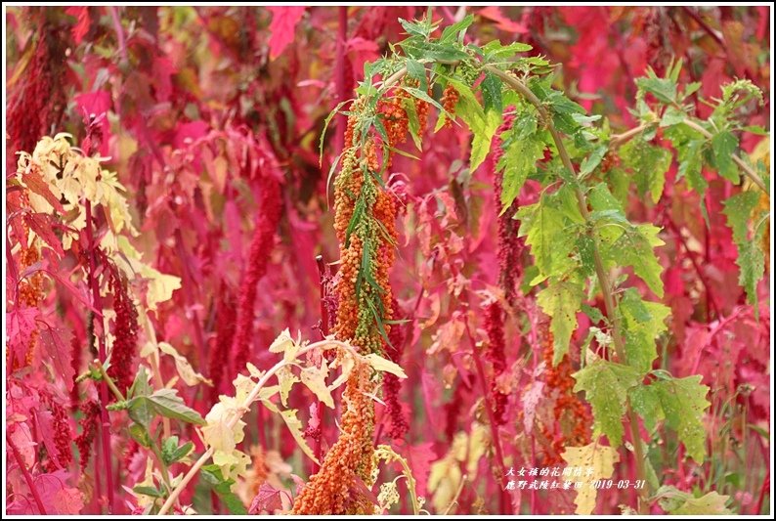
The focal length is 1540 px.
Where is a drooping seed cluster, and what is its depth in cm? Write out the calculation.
Position in the image: (358, 307)
Edge pixels: (340, 512), (381, 105)
Apparent size = sqrt((381 - 340)**2 + (512 - 105)**2) = 409 px
Actual size ~ 36.6 cm
Depth = focal length * actual size / apparent size = 1540 * 36.6 / 409 = 137.8 cm
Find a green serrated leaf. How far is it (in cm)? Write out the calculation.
Position in the image: (744, 241)
Edge pixels: (739, 194), (755, 309)
Apparent size = sqrt((755 - 739)**2 + (309 - 194)**2) = 116 px
Actual size ~ 13.2 cm
Depth = focal length * actual size / apparent size = 1540 * 13.2 / 116 = 175.2 cm
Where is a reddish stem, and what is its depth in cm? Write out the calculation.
Position in the image: (103, 358)
Edge pixels: (88, 199), (108, 513)
Apparent size = sqrt((108 - 88)**2 + (513 - 199)**2) = 315 px
Actual size ~ 33.9 cm
Depth = focal length * actual size / apparent size = 1540 * 33.9 / 315 = 165.7 cm
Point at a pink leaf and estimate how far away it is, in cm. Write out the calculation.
Position in the image: (58, 351)
Edge pixels: (46, 322), (70, 389)
Apparent size = sqrt((70 - 46)**2 + (389 - 322)**2) = 71 px
Actual size ~ 7.5 cm
Depth = focal length * actual size / apparent size = 1540 * 7.5 / 71 = 162.7 cm
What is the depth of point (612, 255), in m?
1.602
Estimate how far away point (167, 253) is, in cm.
215.7
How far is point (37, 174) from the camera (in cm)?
155.3
